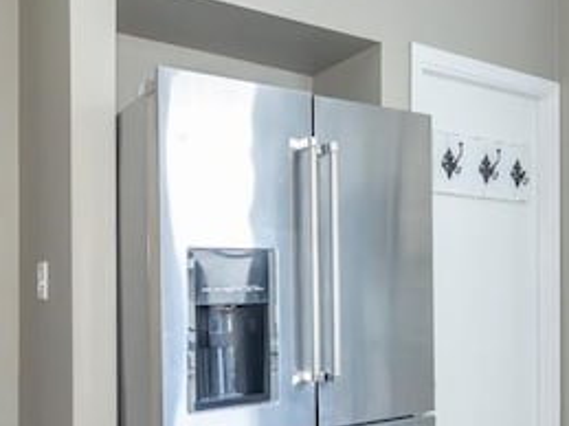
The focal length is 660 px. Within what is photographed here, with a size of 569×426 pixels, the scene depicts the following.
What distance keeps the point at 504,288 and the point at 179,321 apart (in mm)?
1728

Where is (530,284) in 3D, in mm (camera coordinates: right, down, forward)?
(1174, 340, 2998)

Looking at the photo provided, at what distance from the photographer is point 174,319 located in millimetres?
1736

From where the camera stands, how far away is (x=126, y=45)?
2640 millimetres

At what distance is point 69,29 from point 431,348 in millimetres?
1447

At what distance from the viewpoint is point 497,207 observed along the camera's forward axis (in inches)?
115

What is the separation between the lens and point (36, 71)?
97.1 inches

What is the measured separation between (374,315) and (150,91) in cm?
90

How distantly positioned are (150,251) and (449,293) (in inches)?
56.1

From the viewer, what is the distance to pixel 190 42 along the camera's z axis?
107 inches

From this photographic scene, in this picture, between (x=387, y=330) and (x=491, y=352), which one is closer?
(x=387, y=330)

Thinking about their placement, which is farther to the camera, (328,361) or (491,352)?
(491,352)

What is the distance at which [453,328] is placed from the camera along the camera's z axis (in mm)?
2735

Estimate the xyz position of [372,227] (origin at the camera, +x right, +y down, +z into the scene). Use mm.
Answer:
(279, 49, 2032)

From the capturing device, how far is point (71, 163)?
6.68 feet

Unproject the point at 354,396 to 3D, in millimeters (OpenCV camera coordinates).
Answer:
(217, 558, 1947)

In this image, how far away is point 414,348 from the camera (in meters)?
2.08

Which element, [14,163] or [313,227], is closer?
[313,227]

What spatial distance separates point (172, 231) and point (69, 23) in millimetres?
737

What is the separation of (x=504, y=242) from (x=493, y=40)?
89 centimetres

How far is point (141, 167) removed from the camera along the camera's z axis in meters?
1.90
